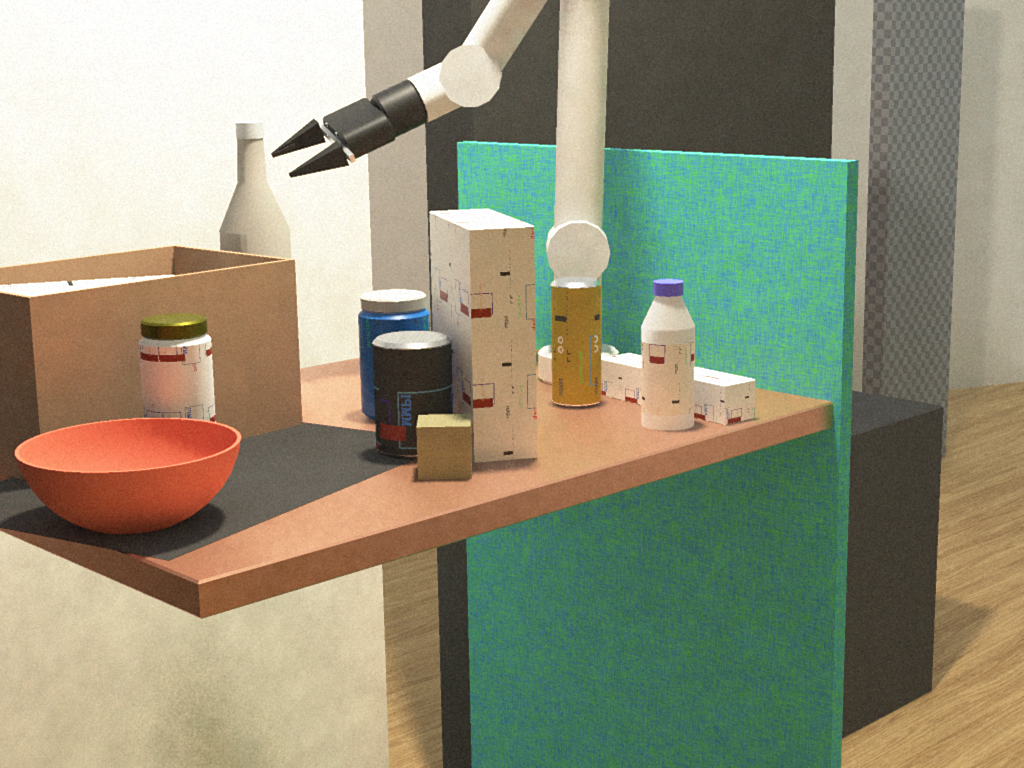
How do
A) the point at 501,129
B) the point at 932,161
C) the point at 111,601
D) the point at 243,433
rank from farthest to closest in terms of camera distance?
the point at 932,161
the point at 501,129
the point at 111,601
the point at 243,433

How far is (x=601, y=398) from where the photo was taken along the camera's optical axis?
1.70 m

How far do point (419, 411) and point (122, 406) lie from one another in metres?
0.27

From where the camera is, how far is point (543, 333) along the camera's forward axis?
2.00 meters

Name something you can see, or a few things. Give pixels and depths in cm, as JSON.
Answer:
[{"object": "can", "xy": [576, 342], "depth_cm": 166.8}, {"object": "bottle", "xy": [668, 360], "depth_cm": 157.1}]

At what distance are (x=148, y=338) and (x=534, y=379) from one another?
34.9 cm

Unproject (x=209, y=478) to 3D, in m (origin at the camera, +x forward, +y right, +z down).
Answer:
(1.264, -0.239, 0.075)

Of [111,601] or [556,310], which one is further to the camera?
[111,601]

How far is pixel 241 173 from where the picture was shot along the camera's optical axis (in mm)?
1702

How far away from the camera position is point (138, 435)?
138.7 centimetres

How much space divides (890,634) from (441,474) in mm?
1772

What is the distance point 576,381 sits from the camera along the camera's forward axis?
5.501ft

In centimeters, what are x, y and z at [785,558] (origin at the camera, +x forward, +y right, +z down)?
(177.9, 30.5, 19.4)

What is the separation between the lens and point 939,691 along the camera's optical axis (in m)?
3.12

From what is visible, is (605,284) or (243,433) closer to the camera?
(243,433)

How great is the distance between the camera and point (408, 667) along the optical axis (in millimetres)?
3279

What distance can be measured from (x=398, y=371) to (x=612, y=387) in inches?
13.22

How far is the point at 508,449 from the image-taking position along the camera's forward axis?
1.48 metres
